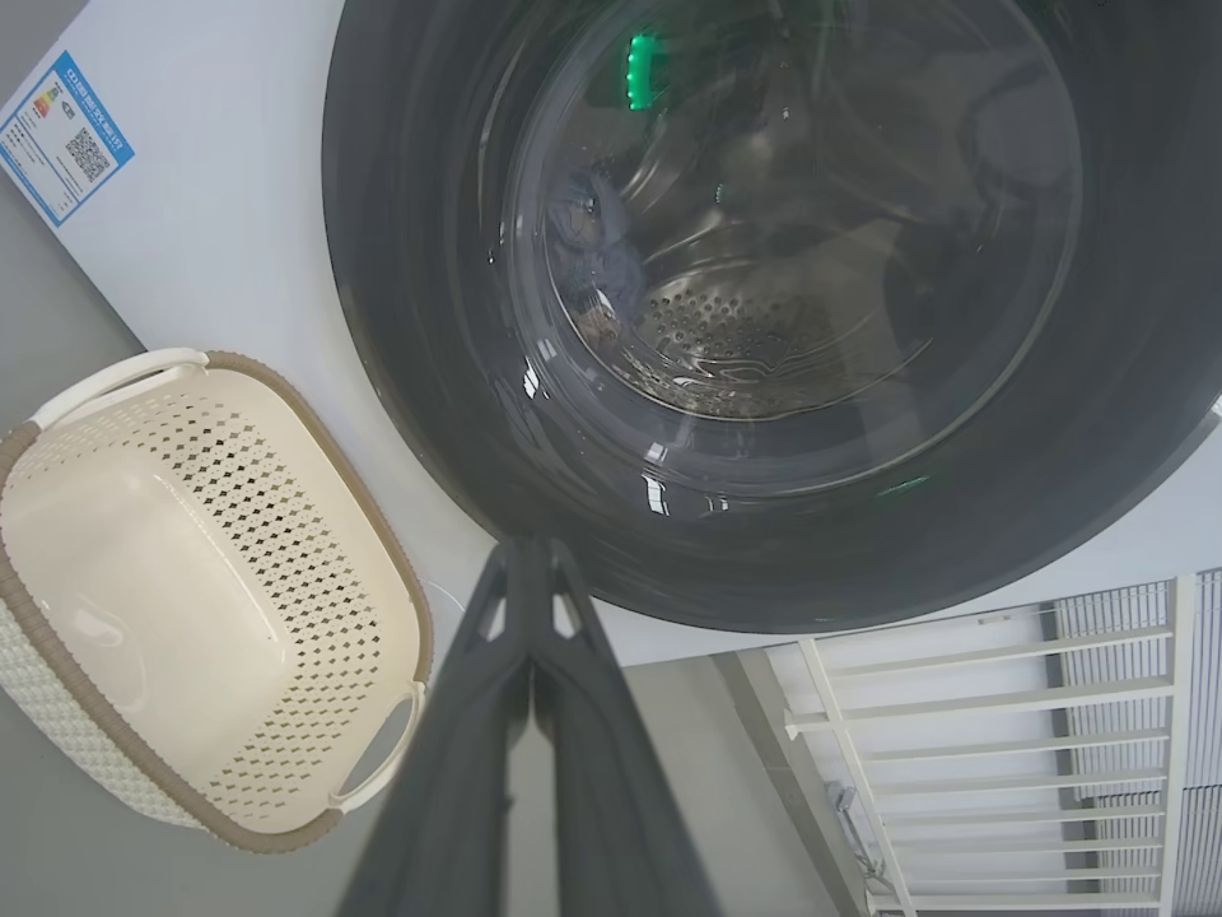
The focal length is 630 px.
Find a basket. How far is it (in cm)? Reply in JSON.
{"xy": [182, 596], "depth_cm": 48.2}
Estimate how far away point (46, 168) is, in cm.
41.5
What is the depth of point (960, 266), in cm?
31.9
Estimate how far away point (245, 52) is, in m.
0.34
